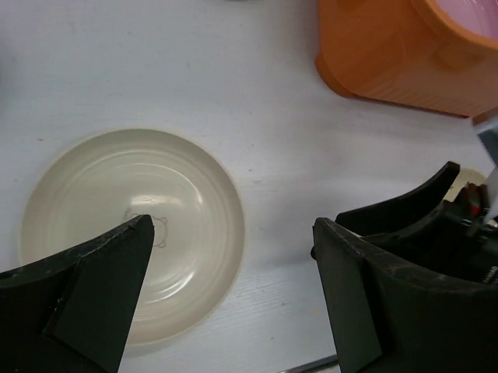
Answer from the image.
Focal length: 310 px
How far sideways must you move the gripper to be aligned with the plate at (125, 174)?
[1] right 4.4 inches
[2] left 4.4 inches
2
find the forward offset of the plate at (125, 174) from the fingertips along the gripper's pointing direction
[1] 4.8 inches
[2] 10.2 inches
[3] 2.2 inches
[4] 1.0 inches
1
